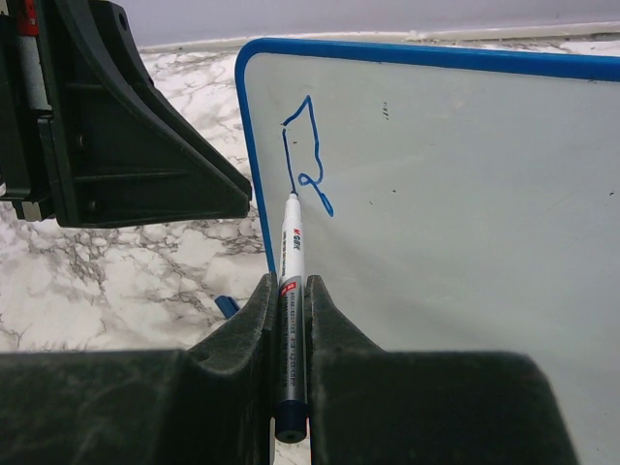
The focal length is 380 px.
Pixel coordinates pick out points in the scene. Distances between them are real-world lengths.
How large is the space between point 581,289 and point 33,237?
22.83 inches

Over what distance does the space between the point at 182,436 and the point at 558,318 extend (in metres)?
0.159

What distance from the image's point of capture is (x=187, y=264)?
0.389 meters

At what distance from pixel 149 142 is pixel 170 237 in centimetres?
26.1

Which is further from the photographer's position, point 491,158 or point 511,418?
point 491,158

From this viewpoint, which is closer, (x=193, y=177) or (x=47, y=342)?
(x=193, y=177)

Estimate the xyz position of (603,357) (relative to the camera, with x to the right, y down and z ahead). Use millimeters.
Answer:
(116, 49, 150)

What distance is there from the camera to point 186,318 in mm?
354

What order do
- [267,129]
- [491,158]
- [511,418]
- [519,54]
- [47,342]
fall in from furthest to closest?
[47,342] > [267,129] > [491,158] > [519,54] > [511,418]

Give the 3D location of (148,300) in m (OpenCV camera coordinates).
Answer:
(-0.164, 0.065, 0.378)

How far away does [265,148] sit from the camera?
0.202 m

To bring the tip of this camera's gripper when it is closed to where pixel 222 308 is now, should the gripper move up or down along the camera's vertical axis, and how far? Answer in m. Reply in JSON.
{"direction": "down", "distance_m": 0.046}

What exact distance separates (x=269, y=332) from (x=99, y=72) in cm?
13.2

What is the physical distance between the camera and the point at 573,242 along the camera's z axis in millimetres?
134

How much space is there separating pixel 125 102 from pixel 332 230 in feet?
0.376

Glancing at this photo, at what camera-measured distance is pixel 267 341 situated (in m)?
0.088

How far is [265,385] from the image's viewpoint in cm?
8.5

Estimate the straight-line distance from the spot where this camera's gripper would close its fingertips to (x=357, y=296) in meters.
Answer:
0.083

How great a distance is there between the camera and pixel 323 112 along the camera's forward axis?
0.553 ft

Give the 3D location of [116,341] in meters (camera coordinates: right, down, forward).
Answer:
(-0.189, 0.102, 0.362)

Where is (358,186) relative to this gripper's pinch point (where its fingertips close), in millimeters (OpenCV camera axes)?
(27, -42, 30)

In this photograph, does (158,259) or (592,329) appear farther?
(158,259)

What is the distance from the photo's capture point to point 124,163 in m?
0.175

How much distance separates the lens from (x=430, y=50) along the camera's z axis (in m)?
0.129

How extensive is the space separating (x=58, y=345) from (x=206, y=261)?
0.563 feet

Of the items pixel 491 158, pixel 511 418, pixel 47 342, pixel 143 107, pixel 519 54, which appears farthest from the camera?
pixel 47 342

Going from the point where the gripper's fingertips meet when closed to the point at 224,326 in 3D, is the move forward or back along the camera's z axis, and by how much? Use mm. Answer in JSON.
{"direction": "back", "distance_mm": 54}
